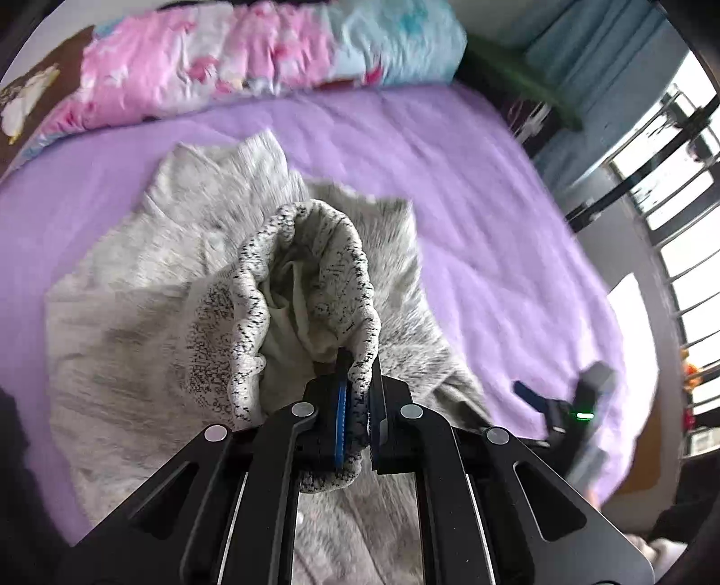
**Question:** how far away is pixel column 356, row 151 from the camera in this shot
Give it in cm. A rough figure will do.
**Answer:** 44 centimeters

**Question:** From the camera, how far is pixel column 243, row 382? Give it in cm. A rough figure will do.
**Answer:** 10 centimeters

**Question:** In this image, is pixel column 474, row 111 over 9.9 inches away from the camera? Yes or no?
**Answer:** yes

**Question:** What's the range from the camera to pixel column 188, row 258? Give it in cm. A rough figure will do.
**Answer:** 28 centimeters

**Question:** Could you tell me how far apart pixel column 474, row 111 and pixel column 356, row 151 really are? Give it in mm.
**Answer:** 419 millimeters

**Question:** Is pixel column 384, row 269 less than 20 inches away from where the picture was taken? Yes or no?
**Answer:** yes

